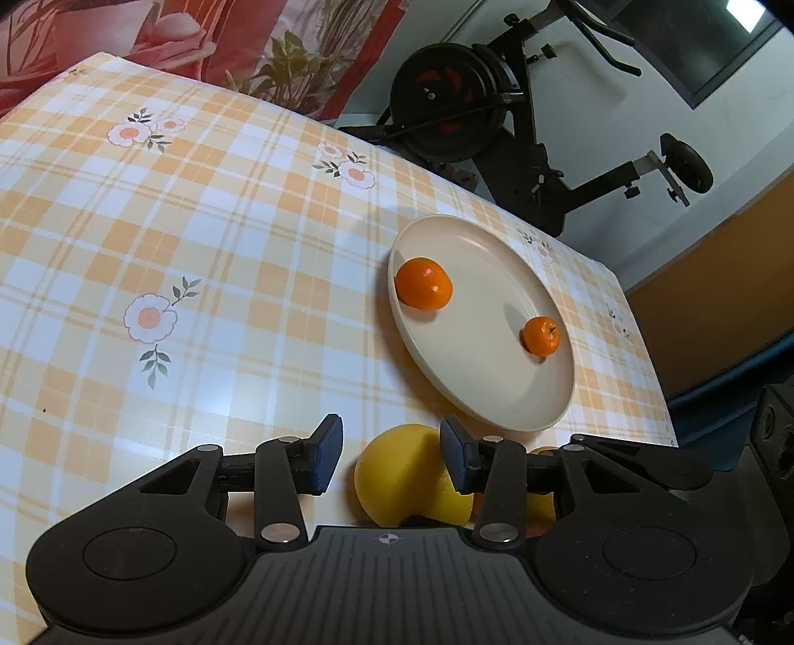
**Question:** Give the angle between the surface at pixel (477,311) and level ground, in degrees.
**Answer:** approx. 3 degrees

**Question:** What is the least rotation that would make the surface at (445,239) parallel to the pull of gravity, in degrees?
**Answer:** approx. 56 degrees

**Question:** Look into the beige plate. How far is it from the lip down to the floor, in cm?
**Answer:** approx. 2.1 centimeters

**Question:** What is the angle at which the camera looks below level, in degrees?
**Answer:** approx. 46 degrees

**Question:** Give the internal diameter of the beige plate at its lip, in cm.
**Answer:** approx. 18.4 centimeters

